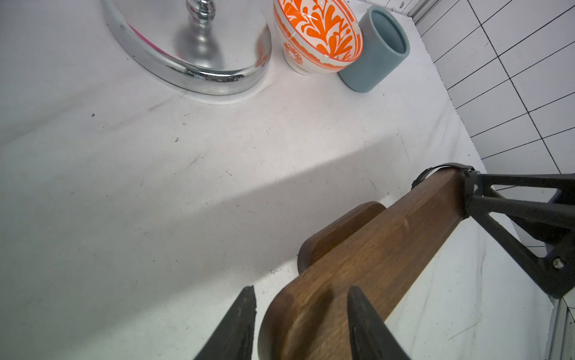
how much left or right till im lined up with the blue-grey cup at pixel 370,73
Right 10.0cm.

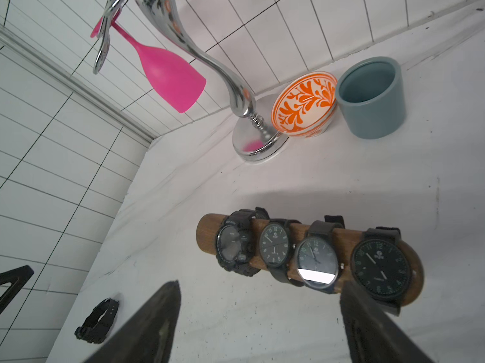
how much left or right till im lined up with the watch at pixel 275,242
Right 1.5cm.

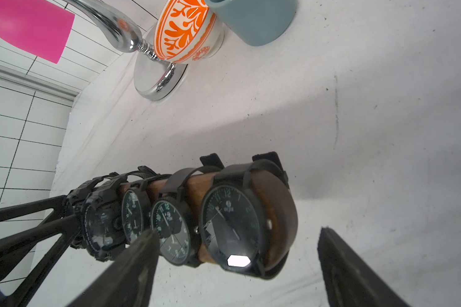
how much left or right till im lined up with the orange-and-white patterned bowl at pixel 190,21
Left 7.3cm.

